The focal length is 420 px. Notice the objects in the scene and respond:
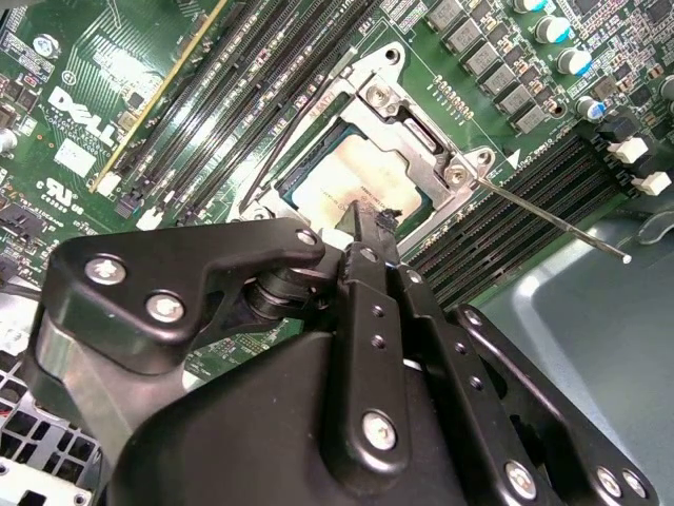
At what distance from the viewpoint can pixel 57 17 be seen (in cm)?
14.3

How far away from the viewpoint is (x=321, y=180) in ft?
0.549

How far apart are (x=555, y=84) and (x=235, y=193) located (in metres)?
0.134

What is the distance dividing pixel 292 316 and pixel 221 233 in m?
0.031

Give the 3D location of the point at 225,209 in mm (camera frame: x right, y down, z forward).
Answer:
(-48, -18, 183)

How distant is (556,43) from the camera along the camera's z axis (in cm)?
14.8

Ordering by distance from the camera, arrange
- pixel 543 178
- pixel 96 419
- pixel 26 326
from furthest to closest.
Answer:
pixel 26 326 > pixel 543 178 > pixel 96 419

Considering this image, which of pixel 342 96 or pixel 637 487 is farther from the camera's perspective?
pixel 342 96

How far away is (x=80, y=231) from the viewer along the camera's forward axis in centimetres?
18.8

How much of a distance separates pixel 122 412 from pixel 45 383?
0.95 inches

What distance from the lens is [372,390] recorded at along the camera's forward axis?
69 mm

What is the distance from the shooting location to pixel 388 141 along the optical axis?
160mm

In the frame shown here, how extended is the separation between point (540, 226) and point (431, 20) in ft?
0.332

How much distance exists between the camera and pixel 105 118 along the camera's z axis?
0.161 meters

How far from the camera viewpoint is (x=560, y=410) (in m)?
0.094

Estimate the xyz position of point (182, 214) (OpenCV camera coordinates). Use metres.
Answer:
(-0.065, -0.015, 0.176)

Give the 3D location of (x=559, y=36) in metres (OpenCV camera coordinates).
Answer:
(0.076, -0.073, 0.141)

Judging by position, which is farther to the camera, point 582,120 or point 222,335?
point 582,120

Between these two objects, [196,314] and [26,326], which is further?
[26,326]

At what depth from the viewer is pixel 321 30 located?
0.145m

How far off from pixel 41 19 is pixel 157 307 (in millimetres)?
138

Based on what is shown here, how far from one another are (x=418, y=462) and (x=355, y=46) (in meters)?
0.135

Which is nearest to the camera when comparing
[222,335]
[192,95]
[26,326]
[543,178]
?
[222,335]
